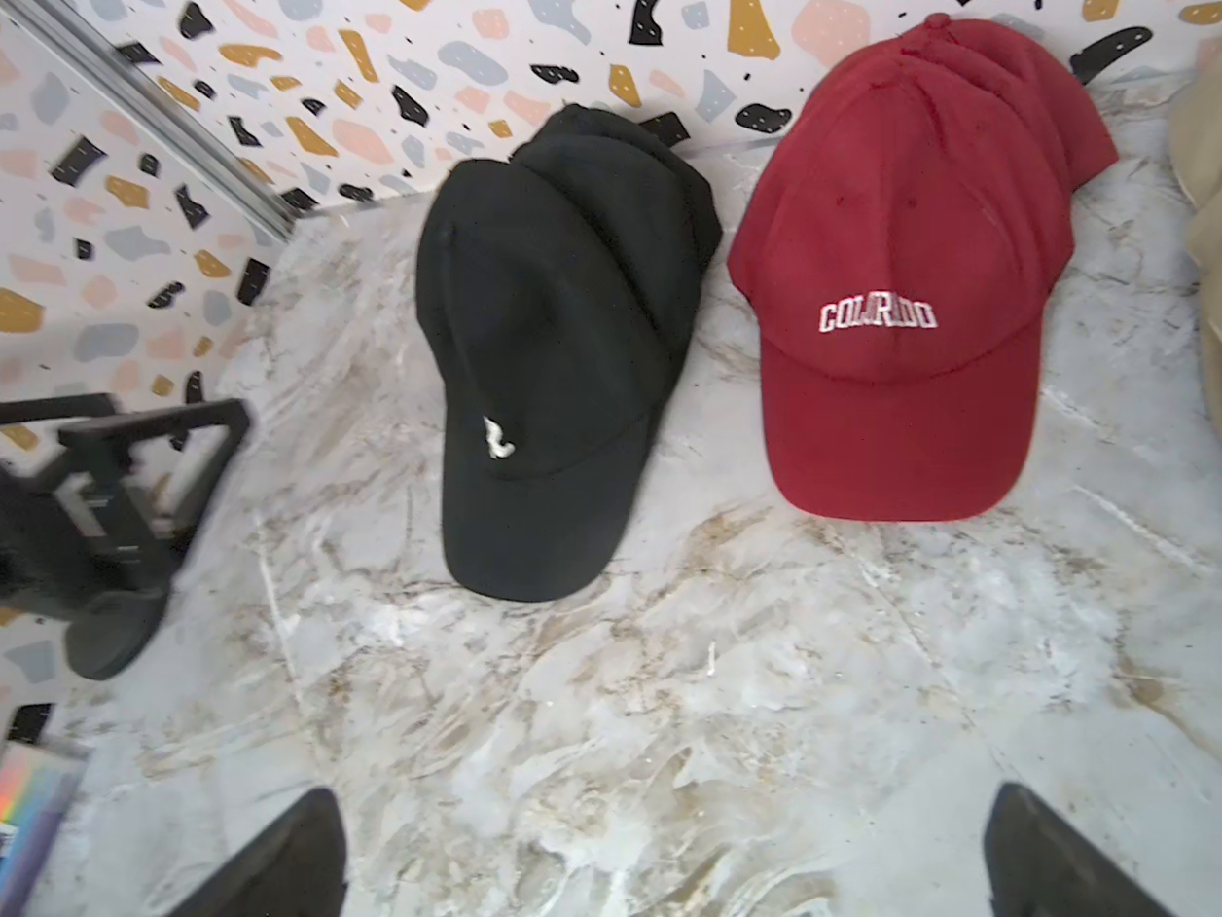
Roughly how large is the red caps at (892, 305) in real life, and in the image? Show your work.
True size ≈ 31.3 cm
Edges: (829, 517), (979, 20)
Size in the image = √((979 - 829)² + (517 - 20)²) = 519 px
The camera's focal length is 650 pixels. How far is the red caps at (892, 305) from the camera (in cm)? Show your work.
Depth = focal length × true size / size in the image = 650 × 31.3 / 519 = 39.2 cm
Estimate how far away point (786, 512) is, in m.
0.41
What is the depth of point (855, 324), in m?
0.38
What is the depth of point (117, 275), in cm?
68.5
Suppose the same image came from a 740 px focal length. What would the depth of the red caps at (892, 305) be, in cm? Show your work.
Depth = focal length × true size / size in the image = 740 × 31.3 / 519 = 44.6 cm
